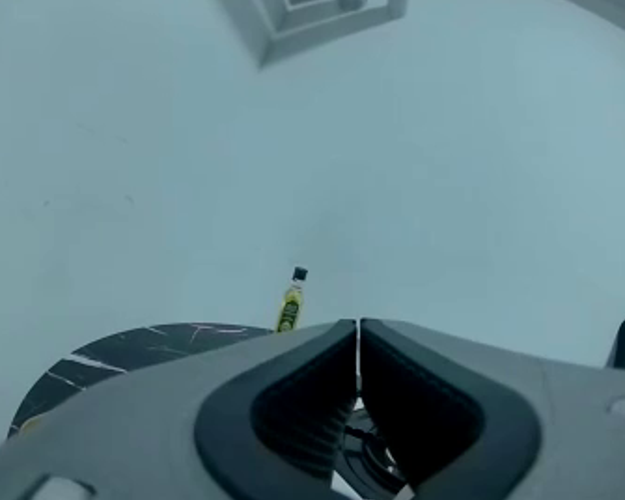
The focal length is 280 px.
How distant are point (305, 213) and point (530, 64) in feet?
3.848

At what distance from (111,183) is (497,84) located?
137.3cm

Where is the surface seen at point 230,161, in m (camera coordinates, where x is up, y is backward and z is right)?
(0.341, -1.083, -0.334)

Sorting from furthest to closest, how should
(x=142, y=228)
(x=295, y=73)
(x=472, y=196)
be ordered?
(x=295, y=73), (x=472, y=196), (x=142, y=228)

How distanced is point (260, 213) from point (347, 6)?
3.286 ft

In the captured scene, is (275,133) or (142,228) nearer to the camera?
(142,228)

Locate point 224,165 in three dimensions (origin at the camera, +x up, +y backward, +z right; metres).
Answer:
(0.326, -1.088, -0.357)

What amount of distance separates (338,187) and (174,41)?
70.8 cm

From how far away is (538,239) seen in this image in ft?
2.858

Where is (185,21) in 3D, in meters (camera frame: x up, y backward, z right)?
(0.614, -0.615, -0.390)

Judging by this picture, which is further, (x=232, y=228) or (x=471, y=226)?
(x=232, y=228)

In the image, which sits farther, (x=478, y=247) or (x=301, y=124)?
(x=301, y=124)

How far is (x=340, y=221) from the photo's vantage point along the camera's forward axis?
101.3 centimetres

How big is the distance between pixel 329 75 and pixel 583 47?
4.197 feet

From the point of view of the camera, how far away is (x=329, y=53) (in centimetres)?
98.8

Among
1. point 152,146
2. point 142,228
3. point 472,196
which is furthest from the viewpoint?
point 472,196

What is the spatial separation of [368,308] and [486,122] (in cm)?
84.5

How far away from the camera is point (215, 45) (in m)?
0.775

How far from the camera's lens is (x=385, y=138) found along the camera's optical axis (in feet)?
3.162

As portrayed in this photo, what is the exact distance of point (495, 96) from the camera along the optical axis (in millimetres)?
861

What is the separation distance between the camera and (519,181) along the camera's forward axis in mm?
869

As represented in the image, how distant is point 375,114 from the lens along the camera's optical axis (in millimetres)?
965

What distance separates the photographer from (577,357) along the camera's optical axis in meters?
0.867
